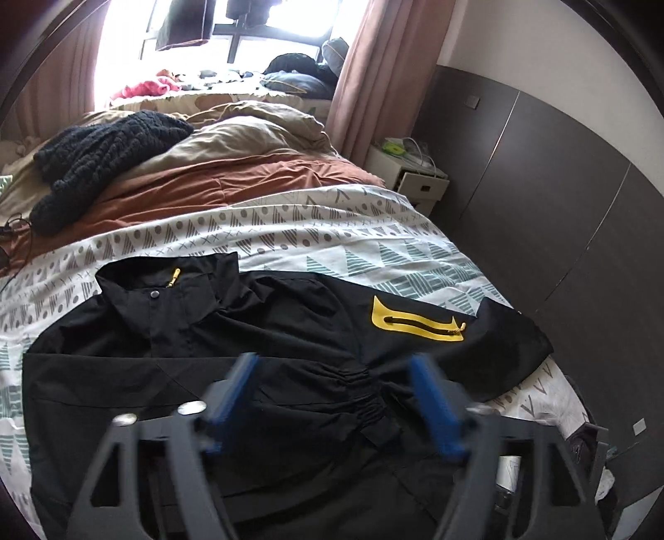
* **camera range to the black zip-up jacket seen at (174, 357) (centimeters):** 26
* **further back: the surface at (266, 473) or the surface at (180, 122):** surface at (180, 122)
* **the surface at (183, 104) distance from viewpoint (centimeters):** 81
